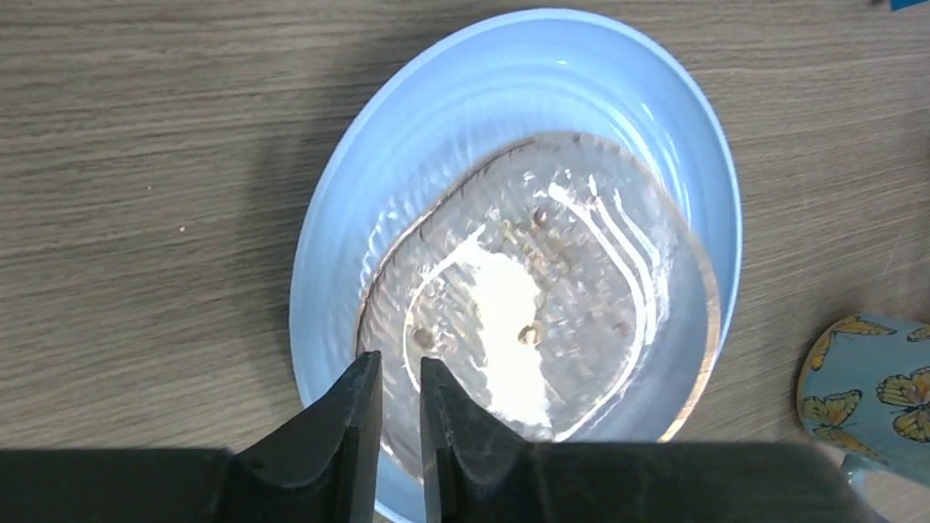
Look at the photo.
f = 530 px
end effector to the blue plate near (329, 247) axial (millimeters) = 37
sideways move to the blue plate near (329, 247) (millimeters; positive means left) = 21
